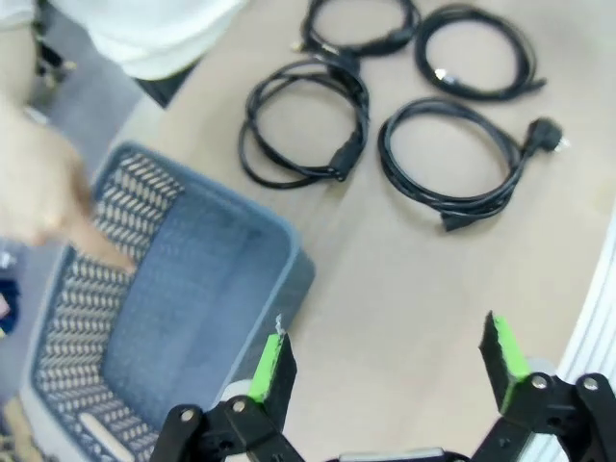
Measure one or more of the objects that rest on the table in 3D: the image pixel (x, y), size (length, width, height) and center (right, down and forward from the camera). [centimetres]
- coiled black cable: [544, 134]; [19.7, 15.8, 3.3]; [17.3, -9.9, 34.8] cm
- coiled black cable: [525, 82]; [17.5, 17.4, 1.6]; [22.6, -23.7, 37.8] cm
- coiled black cable: [333, 75]; [18.6, 15.1, 4.2]; [-0.6, -13.9, 39.1] cm

